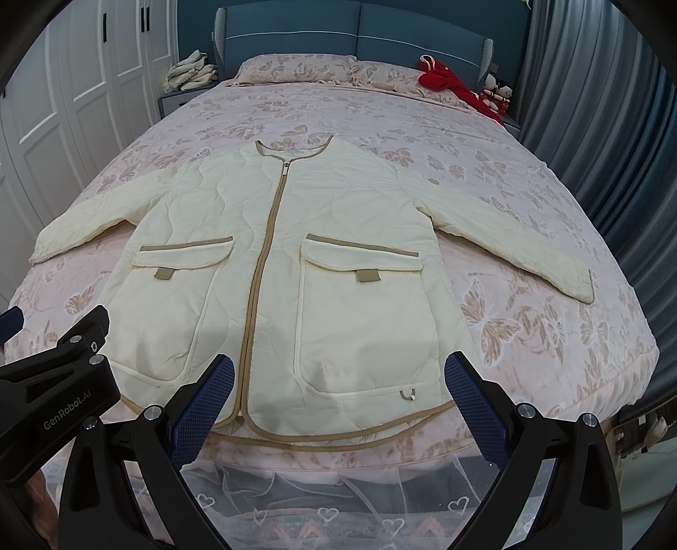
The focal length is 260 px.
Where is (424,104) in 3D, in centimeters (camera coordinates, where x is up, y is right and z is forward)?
(93.0, 43.5, 107.2)

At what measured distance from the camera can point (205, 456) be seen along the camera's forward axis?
8.10 inches

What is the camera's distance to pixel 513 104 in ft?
4.761

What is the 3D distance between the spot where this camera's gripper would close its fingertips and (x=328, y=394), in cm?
12.9

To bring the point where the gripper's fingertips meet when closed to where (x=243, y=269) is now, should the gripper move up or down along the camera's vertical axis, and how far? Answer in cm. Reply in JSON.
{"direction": "up", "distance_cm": 5.6}

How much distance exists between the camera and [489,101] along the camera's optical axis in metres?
1.424

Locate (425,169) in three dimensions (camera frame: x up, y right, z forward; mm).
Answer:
(285, 210, 579)

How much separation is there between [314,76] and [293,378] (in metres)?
1.486

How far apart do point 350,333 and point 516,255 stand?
36.0cm

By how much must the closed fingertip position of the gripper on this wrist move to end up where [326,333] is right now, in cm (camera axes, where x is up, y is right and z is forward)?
(-1.4, -1.6, 14.3)

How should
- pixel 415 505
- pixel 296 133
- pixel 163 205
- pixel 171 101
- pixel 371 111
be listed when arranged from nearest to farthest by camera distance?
pixel 415 505, pixel 163 205, pixel 296 133, pixel 371 111, pixel 171 101

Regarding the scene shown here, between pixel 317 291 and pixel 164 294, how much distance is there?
0.638 feet

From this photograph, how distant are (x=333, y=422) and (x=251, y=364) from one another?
0.101m

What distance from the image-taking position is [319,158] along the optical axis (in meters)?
0.510

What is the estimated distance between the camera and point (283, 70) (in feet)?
3.440

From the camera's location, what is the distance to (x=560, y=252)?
45.5 centimetres

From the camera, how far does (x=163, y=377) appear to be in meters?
0.217

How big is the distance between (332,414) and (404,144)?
704 millimetres

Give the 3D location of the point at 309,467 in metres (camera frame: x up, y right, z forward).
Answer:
(-0.185, -0.031, 0.219)

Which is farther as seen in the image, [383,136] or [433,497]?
[383,136]

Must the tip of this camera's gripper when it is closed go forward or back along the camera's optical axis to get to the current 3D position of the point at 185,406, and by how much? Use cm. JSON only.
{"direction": "back", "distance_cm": 5.9}

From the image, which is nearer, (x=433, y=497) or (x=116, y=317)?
(x=433, y=497)

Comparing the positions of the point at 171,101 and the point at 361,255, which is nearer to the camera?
the point at 361,255

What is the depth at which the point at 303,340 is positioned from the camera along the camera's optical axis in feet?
0.877

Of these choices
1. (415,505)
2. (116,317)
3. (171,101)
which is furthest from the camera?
(171,101)

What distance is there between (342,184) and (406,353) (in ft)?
1.047

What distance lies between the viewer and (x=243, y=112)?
757 mm
